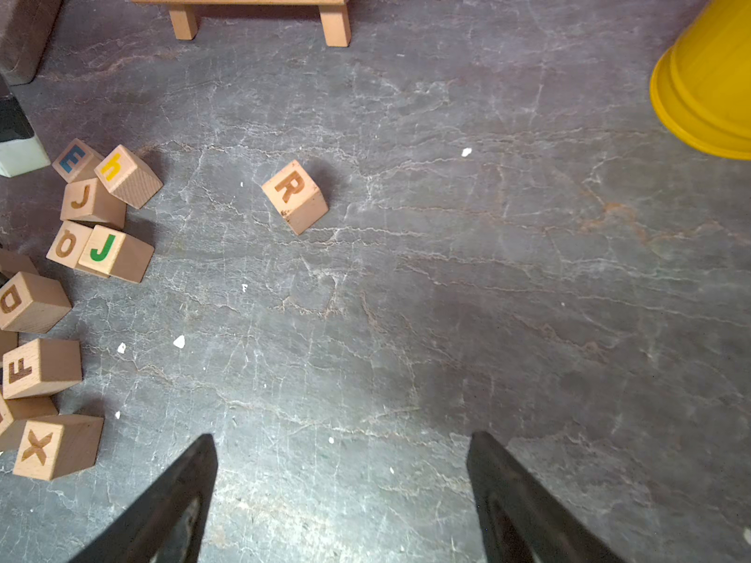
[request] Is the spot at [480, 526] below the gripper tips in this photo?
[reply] Yes.
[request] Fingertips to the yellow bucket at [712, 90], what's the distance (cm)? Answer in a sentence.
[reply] From the fingertips, the distance to the yellow bucket at [712, 90] comes to 26.2 cm.
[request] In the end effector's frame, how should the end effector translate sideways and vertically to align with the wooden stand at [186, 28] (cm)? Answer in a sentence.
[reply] The sideways and vertical offset from the gripper's axis to the wooden stand at [186, 28] is 14.6 cm to the left and 14.9 cm up.
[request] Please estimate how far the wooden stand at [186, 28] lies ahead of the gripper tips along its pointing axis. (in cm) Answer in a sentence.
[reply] The along-axis distance from the fingertips to the wooden stand at [186, 28] works out to 29.8 cm.
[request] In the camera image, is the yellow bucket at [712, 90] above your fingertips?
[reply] Yes.
